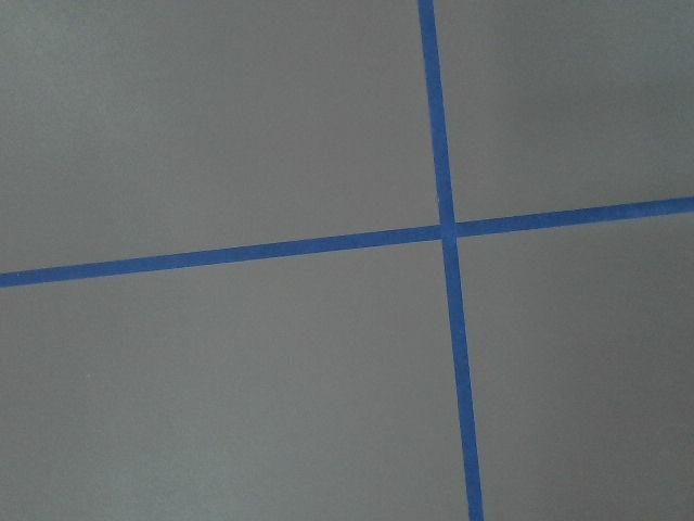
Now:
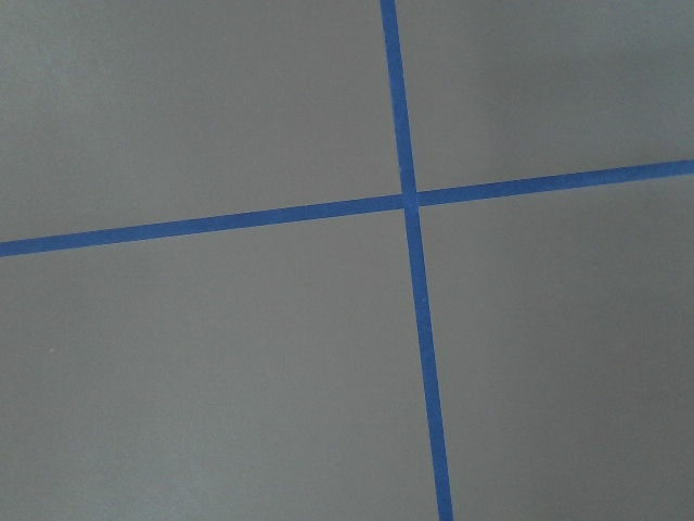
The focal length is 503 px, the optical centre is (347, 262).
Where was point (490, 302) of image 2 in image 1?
[529, 335]
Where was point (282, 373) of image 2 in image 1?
[316, 403]
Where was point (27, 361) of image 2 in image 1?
[63, 387]
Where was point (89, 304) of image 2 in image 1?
[125, 331]
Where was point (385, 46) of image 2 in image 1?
[424, 74]
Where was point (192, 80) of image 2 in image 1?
[229, 109]
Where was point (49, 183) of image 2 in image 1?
[86, 211]
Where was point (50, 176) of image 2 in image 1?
[87, 203]
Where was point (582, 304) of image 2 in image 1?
[624, 338]
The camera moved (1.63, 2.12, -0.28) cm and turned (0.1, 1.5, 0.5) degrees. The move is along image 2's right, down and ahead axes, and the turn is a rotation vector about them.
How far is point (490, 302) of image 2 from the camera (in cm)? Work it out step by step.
In image 1: (529, 335)
Lens distortion: small
Corrected for the turn = (529, 335) rotated by (-0.1, -1.5, -0.5) degrees = (515, 334)
Disparity in y = 334 − 302 = 32 px
Pixels from centre = 334 − 262 = 72 px
Depth = (focal length × move down − pixels from centre × move ahead) / disparity = (503 × 2.12 − 72 × (-0.28)) / 32 = (1066.36 − (-20.16)) / 32 = 1086.52 / 32 = 34.0 cm
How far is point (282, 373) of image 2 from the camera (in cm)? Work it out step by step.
In image 1: (316, 403)
Lens distortion: small
Corrected for the turn = (316, 403) rotated by (-0.1, -1.5, -0.5) degrees = (304, 405)
Disparity in y = 405 − 373 = 32 px
Pixels from centre = 405 − 262 = 143 px
Depth = (focal length × move down − pixels from centre × move ahead) / disparity = (503 × 2.12 − 143 × (-0.28)) / 32 = (1066.36 − (-40.04)) / 32 = 1106.4 / 32 = 34.6 cm
